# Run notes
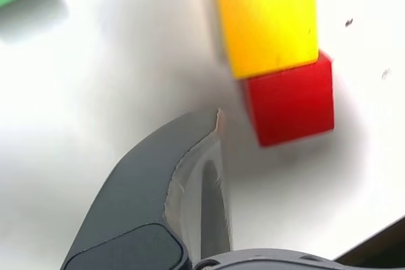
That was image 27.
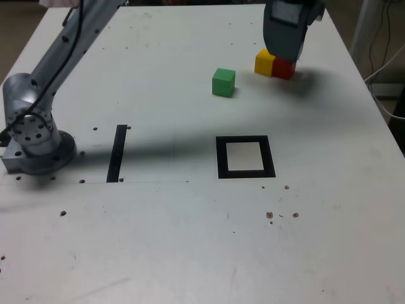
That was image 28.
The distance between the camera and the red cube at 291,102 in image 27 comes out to 16.1 centimeters.
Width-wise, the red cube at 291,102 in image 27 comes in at 4.0 centimeters.
